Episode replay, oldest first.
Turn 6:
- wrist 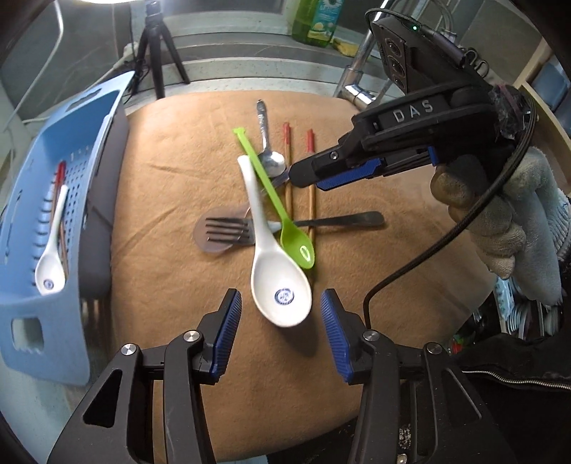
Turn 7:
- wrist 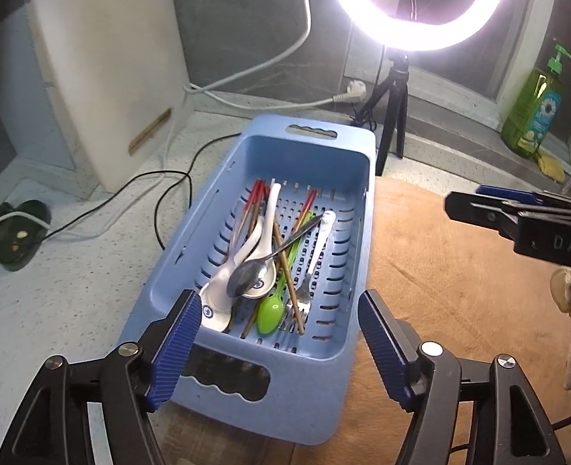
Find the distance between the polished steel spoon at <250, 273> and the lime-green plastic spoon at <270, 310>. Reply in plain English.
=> The lime-green plastic spoon at <270, 310> lies at a distance from the polished steel spoon at <250, 273> of about 43 mm.
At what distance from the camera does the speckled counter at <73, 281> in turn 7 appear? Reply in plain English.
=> The distance from the camera to the speckled counter at <73, 281> in turn 7 is 279 mm.
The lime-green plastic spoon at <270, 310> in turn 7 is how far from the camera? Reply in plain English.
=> The distance between the lens and the lime-green plastic spoon at <270, 310> in turn 7 is 276 mm.
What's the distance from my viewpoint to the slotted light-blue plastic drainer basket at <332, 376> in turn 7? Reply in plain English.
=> The slotted light-blue plastic drainer basket at <332, 376> in turn 7 sits 176 mm from the camera.
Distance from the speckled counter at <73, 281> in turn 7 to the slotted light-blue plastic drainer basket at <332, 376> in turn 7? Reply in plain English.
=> In the real scene, the slotted light-blue plastic drainer basket at <332, 376> in turn 7 and the speckled counter at <73, 281> in turn 7 are separated by 325 mm, point to point.
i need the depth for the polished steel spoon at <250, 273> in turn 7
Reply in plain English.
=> The z-distance from the camera to the polished steel spoon at <250, 273> in turn 7 is 285 mm.
